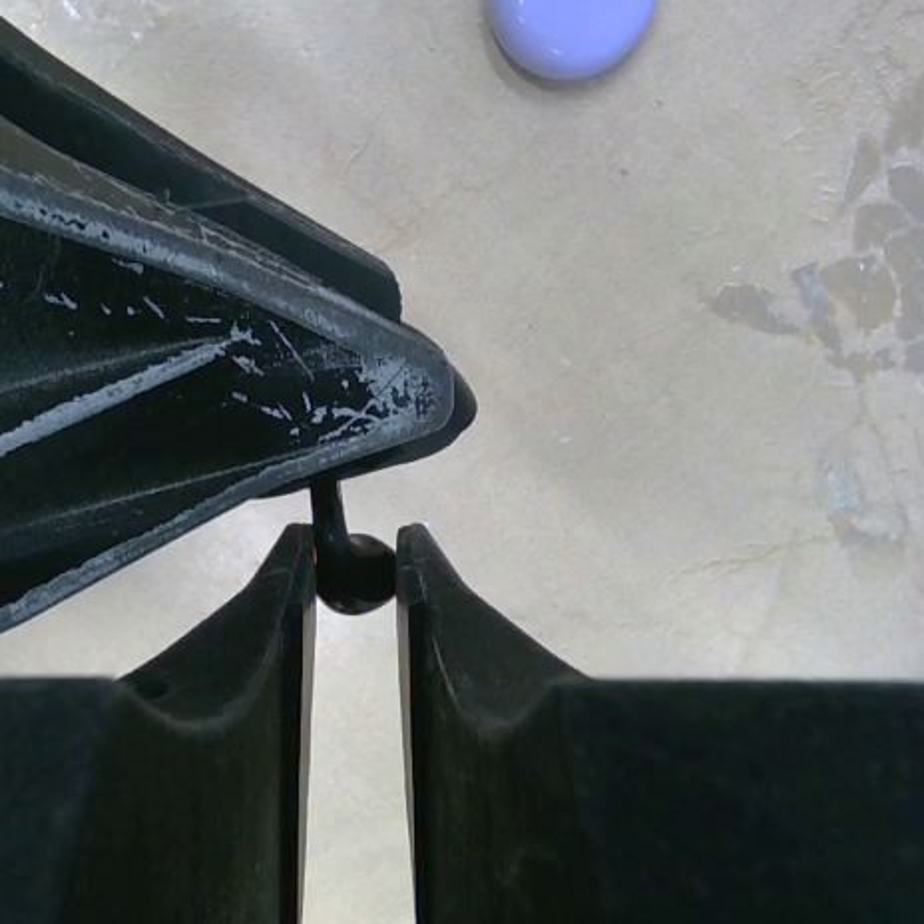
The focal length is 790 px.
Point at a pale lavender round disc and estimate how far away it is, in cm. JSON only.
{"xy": [564, 22], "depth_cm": 22.2}
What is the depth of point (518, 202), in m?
0.25
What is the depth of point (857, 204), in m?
0.26
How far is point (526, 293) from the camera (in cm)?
26.2
